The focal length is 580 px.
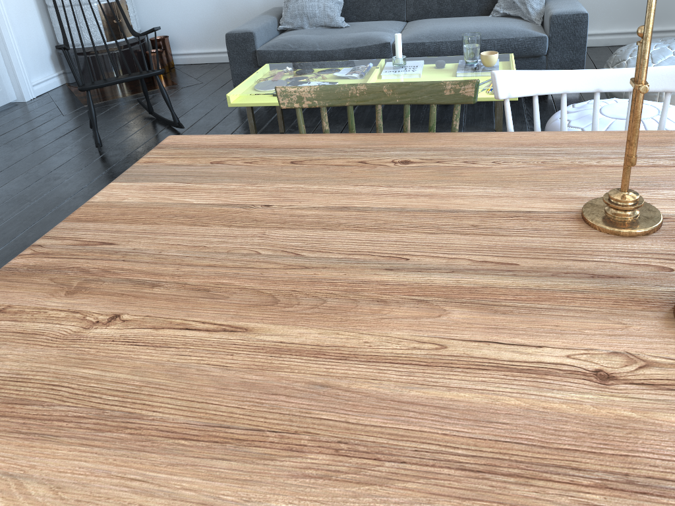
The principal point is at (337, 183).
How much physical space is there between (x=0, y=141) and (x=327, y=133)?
334 centimetres

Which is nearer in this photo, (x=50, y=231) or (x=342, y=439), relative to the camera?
(x=342, y=439)

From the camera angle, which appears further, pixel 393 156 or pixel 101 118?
pixel 101 118

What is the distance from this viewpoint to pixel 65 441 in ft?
1.99

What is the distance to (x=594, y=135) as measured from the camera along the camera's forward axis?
119 centimetres

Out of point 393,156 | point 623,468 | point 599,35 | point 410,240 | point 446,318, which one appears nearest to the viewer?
point 623,468

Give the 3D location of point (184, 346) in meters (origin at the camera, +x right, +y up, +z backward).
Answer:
(-0.19, -0.20, -0.73)

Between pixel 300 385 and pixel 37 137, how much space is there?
383 cm

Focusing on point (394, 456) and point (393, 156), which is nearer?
point (394, 456)

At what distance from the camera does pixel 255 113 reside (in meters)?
3.89

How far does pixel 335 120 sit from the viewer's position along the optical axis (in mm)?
3598

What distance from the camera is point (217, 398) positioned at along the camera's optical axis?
2.10ft

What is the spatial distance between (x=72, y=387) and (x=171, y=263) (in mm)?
262

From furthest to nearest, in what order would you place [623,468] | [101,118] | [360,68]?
[360,68] → [101,118] → [623,468]

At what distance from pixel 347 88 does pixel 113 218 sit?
1.95 ft

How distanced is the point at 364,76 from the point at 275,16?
696 cm

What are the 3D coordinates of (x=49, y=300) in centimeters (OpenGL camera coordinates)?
(-42, -17, -85)

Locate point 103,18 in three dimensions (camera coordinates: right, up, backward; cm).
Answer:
(-195, 138, -484)

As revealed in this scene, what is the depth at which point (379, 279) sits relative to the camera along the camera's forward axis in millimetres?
817

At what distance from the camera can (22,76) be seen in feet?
15.5

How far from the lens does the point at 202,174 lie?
1215 mm

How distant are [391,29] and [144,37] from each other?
2.40 metres

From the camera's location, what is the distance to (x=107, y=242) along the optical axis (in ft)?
3.26
